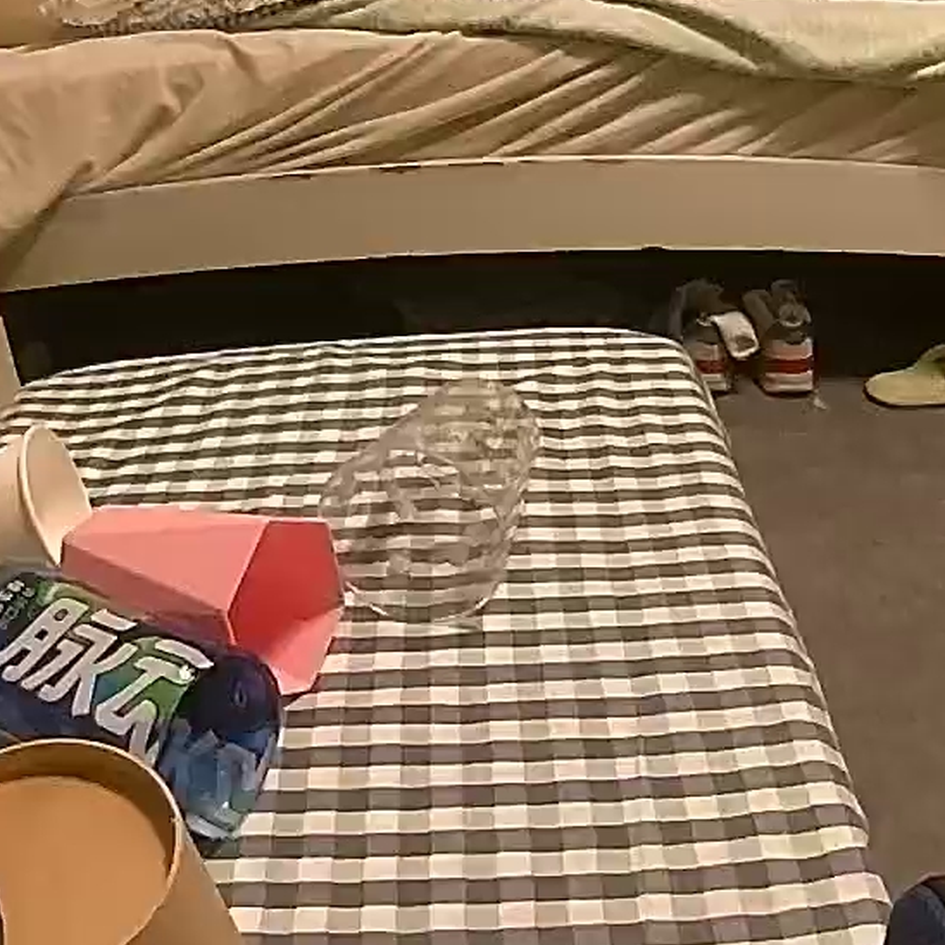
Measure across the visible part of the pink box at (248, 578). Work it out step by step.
Real span: about 9.3 cm
Edge pixels: (116, 505), (337, 627)
Apparent span = sqrt((337 - 116)^2 + (627 - 505)^2) = 252 px
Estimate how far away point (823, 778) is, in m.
0.324
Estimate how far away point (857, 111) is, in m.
1.281
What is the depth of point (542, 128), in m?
1.346
